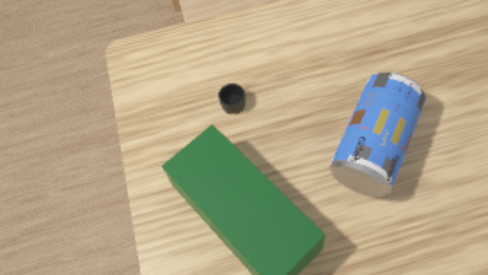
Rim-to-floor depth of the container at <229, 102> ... 0.7 inches
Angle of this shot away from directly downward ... 26 deg
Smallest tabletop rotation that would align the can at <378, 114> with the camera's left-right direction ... 63 deg
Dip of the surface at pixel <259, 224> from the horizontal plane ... 0 deg
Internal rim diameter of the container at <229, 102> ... 1.1 inches
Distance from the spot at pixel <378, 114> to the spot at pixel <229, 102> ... 7.1 inches
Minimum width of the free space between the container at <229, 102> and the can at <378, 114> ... 4.8 inches
